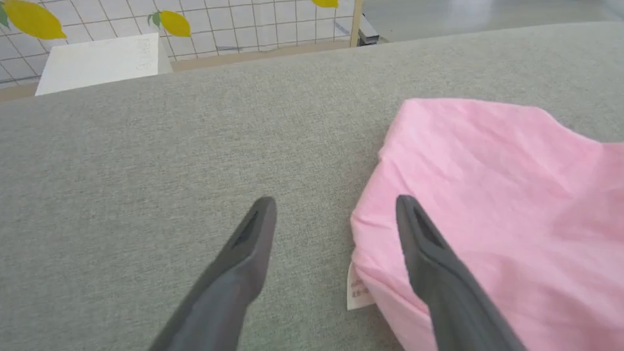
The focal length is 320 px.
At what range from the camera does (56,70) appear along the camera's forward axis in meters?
0.614

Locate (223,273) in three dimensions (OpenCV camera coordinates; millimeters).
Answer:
(-22, 24, 77)

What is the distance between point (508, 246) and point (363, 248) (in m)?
0.072

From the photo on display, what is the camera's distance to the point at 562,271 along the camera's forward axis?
13.0cm

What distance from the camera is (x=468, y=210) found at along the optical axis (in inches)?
6.47

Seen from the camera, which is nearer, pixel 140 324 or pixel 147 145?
pixel 140 324

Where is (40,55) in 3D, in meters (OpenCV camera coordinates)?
(-0.570, -0.252, 0.656)

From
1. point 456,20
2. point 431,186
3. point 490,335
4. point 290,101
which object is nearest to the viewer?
point 490,335

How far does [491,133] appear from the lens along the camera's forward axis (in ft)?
0.604

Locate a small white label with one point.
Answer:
(358, 289)

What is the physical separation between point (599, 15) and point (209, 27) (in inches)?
54.02

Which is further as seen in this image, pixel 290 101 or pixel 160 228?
pixel 290 101

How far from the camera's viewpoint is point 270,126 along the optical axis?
0.752ft

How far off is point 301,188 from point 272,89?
0.106 meters

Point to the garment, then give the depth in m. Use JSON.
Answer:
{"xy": [555, 235], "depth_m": 0.149}

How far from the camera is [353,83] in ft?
0.877

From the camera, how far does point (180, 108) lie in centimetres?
24.2

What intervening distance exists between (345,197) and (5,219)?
0.200 meters

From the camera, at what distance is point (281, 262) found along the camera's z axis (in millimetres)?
165
